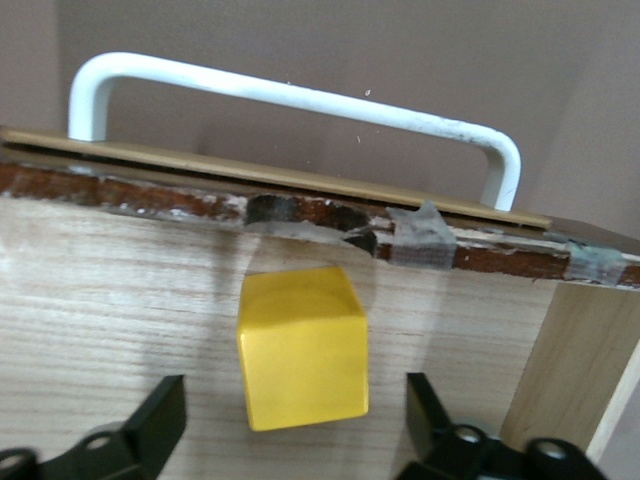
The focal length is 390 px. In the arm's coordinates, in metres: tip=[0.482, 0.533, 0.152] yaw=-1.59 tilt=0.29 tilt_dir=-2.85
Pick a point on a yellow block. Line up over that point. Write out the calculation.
Yellow block: at (303, 346)
Where the gripper would land: (296, 382)
Offset right in the picture ≈ 0.002 m
Offset up in the picture ≈ 0.029 m
Picture right, in the arm's axes = (cos(yaw), sin(yaw)) = (cos(-1.59), sin(-1.59)) = (-0.019, -1.000)
Picture up, in the arm's axes = (-sin(yaw), cos(yaw)) = (1.000, -0.019)
Move = offset right * picture right + offset up * picture up = 0.002 * (-0.019, -1.000) + 0.029 * (1.000, -0.019) = (0.029, -0.003) m
Goal = tip + move = (0.482, 0.533) + (0.029, -0.003) = (0.511, 0.530) m
Distance to move = sqrt(0.029^2 + (-0.003)^2) = 0.029 m
Lined up already (within 0.02 m)? 0.029 >= 0.02, so no
